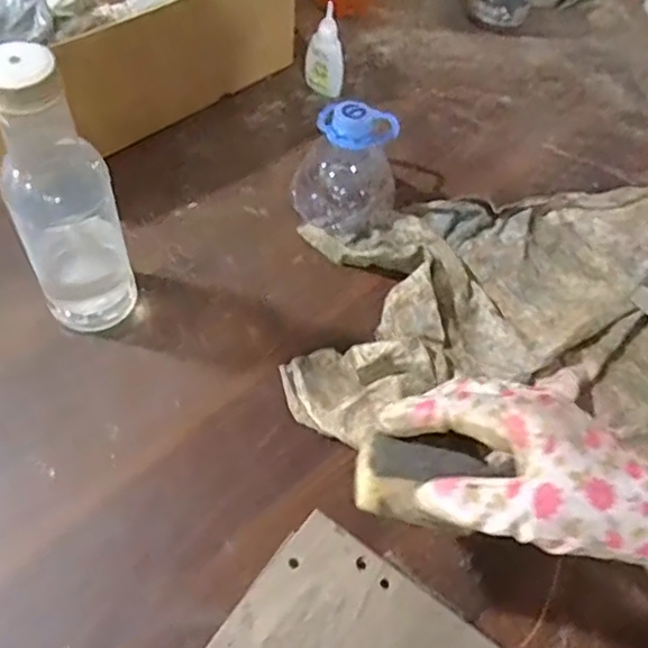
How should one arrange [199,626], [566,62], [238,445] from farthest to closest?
1. [566,62]
2. [238,445]
3. [199,626]

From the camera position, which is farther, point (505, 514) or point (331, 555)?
point (331, 555)

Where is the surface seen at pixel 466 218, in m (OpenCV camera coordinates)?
(0.120, -0.089, 0.593)

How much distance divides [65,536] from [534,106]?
0.577 meters

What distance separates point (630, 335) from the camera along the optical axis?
1.799 ft

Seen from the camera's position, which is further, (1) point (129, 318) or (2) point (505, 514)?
(1) point (129, 318)

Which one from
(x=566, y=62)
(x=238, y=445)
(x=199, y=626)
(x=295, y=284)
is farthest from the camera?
(x=566, y=62)

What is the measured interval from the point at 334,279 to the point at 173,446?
0.593 ft

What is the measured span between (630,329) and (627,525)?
26.9 cm

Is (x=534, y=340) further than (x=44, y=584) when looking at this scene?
Yes

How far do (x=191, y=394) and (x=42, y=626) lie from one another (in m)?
0.169

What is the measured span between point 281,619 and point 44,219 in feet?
0.894

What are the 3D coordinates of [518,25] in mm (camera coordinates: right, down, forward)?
(207, -318, 749)

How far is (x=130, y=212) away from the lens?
22.77 inches

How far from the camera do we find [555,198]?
2.032 feet

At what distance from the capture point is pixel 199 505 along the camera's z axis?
46.1 centimetres

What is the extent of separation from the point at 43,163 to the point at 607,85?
57.4 centimetres

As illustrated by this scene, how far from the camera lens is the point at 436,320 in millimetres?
529

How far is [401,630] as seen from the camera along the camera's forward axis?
37.8cm

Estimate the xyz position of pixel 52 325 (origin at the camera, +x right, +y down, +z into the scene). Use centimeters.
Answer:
(-20.1, 0.1, 52.0)

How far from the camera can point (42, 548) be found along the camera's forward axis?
0.436 m

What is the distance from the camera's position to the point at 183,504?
18.10 inches

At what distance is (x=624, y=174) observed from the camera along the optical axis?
0.654 meters
